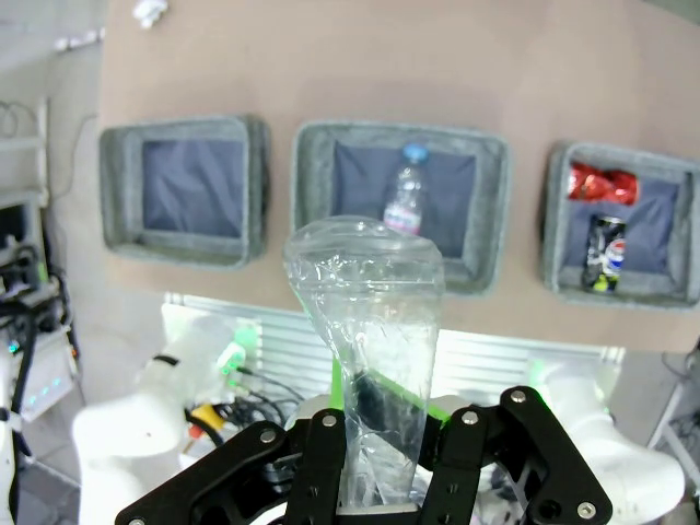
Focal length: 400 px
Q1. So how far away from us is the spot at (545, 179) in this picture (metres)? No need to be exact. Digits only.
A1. 0.54

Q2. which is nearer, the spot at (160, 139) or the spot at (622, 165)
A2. spot at (622, 165)

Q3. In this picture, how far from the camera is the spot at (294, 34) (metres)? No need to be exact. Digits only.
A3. 0.54

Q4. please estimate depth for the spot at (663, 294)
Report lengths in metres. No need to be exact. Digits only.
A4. 0.52

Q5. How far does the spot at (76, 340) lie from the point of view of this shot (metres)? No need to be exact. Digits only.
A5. 2.02

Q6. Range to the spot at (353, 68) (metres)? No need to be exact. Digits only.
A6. 0.54

